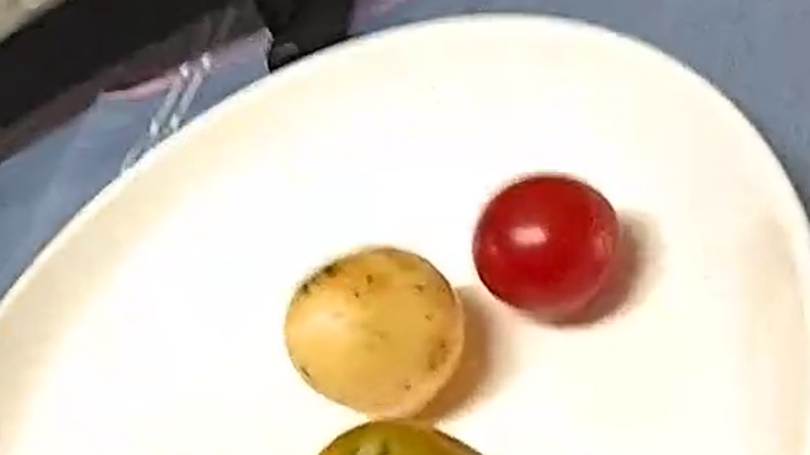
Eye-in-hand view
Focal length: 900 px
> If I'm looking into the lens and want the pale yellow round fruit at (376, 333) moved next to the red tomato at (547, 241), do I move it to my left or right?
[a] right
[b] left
b
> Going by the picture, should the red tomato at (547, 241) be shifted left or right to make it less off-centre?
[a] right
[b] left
b
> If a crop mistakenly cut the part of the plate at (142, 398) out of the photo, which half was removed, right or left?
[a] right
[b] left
b
